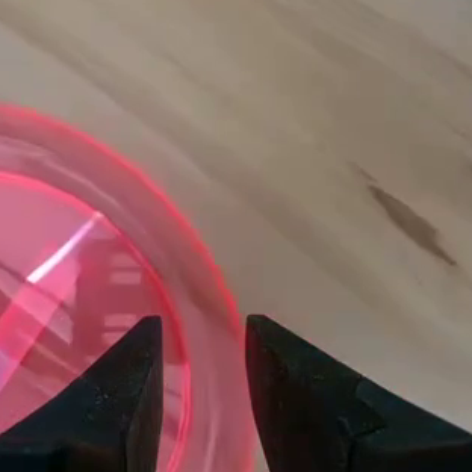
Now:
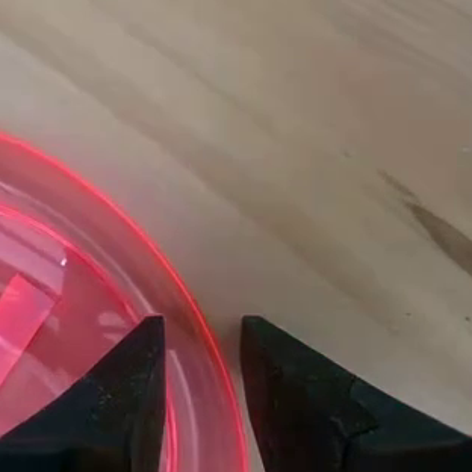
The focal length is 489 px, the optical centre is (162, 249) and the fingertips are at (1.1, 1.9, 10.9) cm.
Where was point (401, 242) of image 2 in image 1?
[366, 220]
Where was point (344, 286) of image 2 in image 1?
[320, 256]
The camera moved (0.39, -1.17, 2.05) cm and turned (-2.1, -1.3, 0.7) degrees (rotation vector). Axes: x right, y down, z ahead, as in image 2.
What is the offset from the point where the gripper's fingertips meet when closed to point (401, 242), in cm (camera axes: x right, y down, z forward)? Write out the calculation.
Match in image 1: (366, 220)
Lens distortion: small
Corrected for the turn = (366, 220) rotated by (2.1, 1.3, -0.7) degrees = (379, 199)
Shift in y = 199 - 242 = -43 px
Pixels from centre = 199 - 249 = -50 px
Depth = (focal length * move down - pixels from centre * move ahead) / shift = (489 * (-1.17) - (-50) * 2.05) / (-43) = (-572.13 - (-102.5)) / (-43) = -469.63 / (-43) = 10.9 cm
Right of the camera = (x - centre x) * depth / focal length = (401 - 162) * 10.9 / 489 = 5.3 cm
Down from the camera = (y - centre y) * depth / focal length = (242 - 249) * 10.9 / 489 = -0.2 cm
From the fingertips = (right, down, depth) - fingertips = (5.3, -0.2, 10.9) - (1.1, 1.9, 10.9) = (4.2, -2.1, 0.0) cm
Between the fingers? no
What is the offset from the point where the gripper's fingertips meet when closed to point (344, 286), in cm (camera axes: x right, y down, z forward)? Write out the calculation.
Match in image 1: (320, 256)
Lens distortion: small
Corrected for the turn = (320, 256) rotated by (2.1, 1.3, -0.7) degrees = (332, 236)
Shift in y = 236 - 286 = -50 px
Pixels from centre = 236 - 249 = -13 px
Depth = (focal length * move down - pixels from centre * move ahead) / shift = (489 * (-1.17) - (-13) * 2.05) / (-50) = (-572.13 - (-26.65)) / (-50) = -545.48 / (-50) = 10.9 cm
Right of the camera = (x - centre x) * depth / focal length = (344 - 162) * 10.9 / 489 = 4.1 cm
Down from the camera = (y - centre y) * depth / focal length = (286 - 249) * 10.9 / 489 = 0.8 cm
From the fingertips = (right, down, depth) - fingertips = (4.1, 0.8, 10.9) - (1.1, 1.9, 10.9) = (3.0, -1.1, 0.0) cm
Between the fingers? maybe
